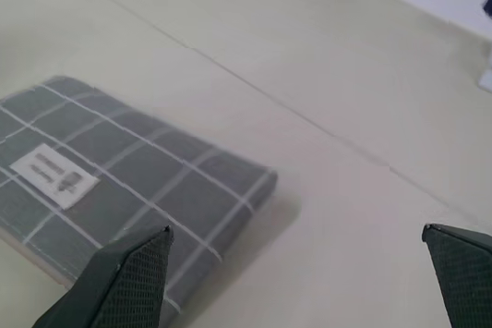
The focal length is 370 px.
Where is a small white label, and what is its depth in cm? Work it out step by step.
Pixel: (63, 182)
Opposite edges: (40, 190), (66, 158)
Span in pixels = √((66 - 40)² + (190 - 158)²) = 41 px
Actual span ≈ 2.6 cm
Distance = focal length · actual span / span in pixels = 370 · 2.6 / 41 = 23.5 cm
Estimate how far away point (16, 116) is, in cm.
25.0
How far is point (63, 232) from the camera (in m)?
0.196
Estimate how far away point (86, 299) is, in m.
0.063
